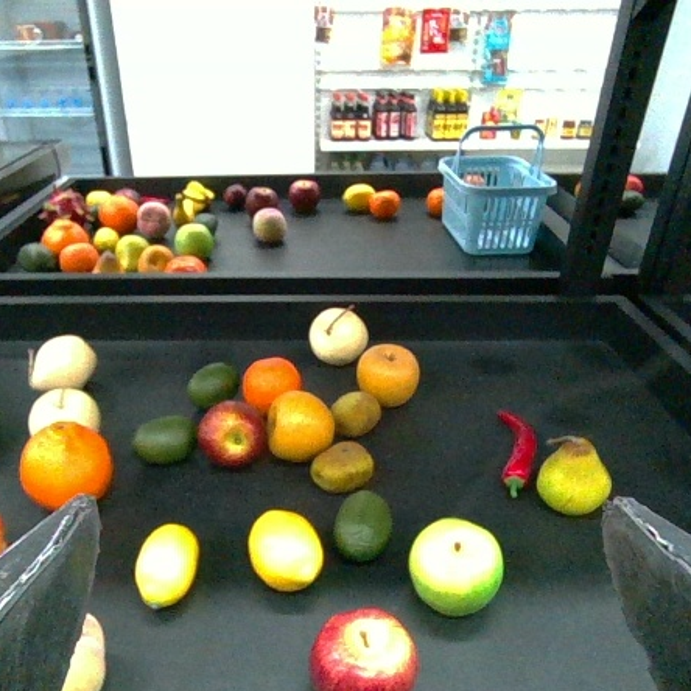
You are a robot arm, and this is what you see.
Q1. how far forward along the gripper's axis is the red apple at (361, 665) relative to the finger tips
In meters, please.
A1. about 0.211 m

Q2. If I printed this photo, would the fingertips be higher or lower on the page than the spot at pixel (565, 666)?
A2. higher

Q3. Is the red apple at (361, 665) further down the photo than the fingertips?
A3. yes

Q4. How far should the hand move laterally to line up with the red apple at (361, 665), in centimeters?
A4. 4.0 cm right

